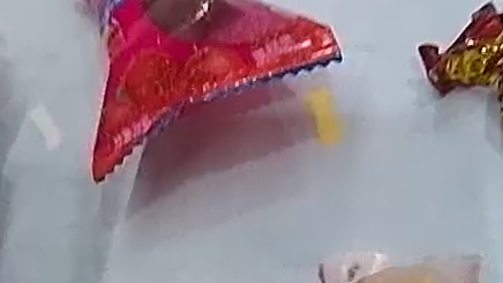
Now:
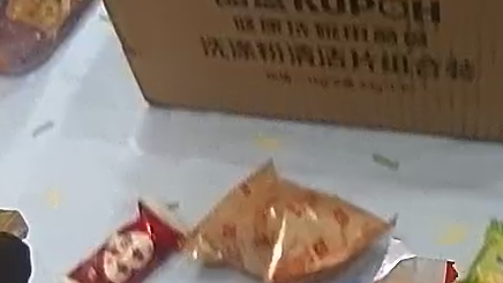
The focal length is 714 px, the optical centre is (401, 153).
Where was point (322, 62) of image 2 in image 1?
out of view
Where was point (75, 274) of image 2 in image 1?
out of view
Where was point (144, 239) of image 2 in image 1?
out of view
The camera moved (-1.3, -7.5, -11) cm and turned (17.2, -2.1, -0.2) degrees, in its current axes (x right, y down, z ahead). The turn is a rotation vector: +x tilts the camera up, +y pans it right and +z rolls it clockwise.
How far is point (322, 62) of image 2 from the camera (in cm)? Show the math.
Same point in image 1: out of view, so can't triangulate
Estimated depth ≈ 33.2 cm
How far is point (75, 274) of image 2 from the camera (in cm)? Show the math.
Same point in image 1: out of view, so can't triangulate
Estimated depth ≈ 30.8 cm
